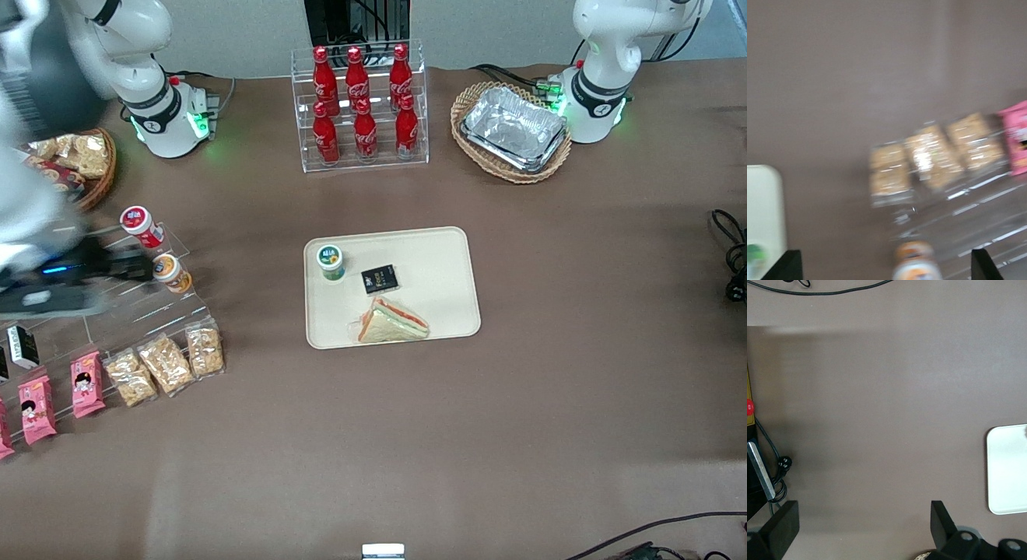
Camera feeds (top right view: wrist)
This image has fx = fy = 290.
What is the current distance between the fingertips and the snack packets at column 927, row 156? ~0.376 meters
